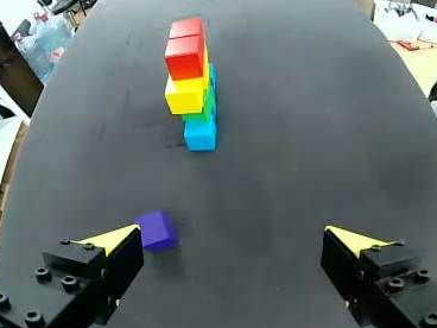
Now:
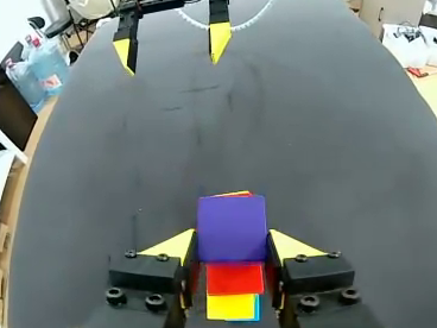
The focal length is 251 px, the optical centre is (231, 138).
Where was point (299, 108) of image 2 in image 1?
[261, 24]
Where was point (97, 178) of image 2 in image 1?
[104, 74]
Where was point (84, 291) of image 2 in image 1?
[80, 148]
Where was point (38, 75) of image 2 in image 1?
[45, 48]
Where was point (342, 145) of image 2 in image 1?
[292, 44]
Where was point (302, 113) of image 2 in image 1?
[262, 27]
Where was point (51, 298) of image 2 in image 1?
[50, 162]
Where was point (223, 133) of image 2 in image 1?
hidden
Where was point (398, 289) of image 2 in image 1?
[343, 142]
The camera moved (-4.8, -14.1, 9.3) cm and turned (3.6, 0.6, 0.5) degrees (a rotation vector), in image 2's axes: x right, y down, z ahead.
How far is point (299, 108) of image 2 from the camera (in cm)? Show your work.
Same point in image 1: (261, 24)
Lens distortion: too large to triangulate
Depth ≈ 34.5 cm
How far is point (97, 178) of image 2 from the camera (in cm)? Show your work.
Same point in image 1: (104, 74)
Lens distortion: too large to triangulate
Depth ≈ 30.1 cm
